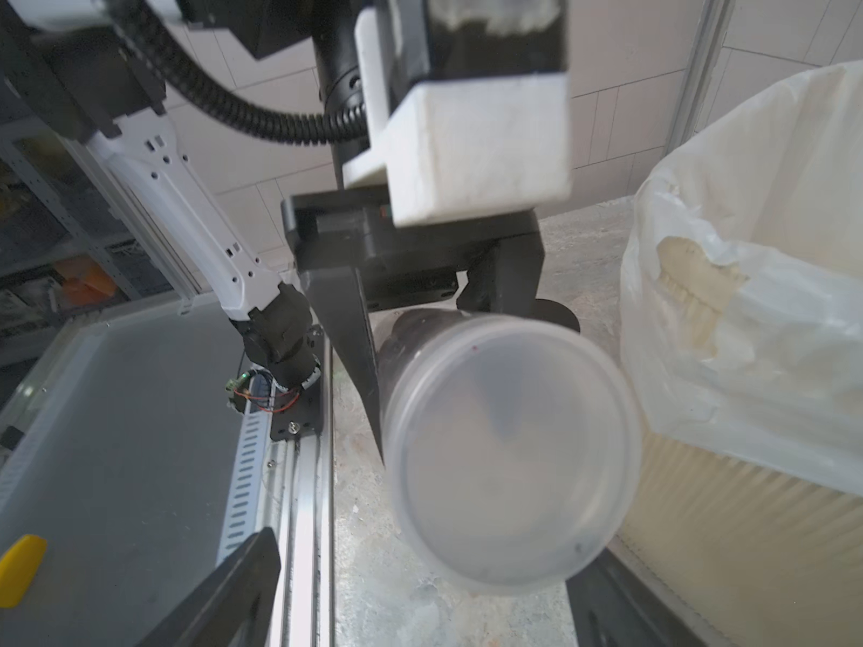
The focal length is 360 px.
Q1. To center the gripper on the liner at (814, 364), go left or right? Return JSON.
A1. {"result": "right"}

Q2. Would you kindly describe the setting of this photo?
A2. It is an indoor workspace with a grey tabletop, a tiled wall and a worn, pale floor.

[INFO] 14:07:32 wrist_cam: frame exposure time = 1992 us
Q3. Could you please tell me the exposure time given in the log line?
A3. 1992 us

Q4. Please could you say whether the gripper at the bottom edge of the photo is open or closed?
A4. It is open

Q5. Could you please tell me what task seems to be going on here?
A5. Throwing away a container

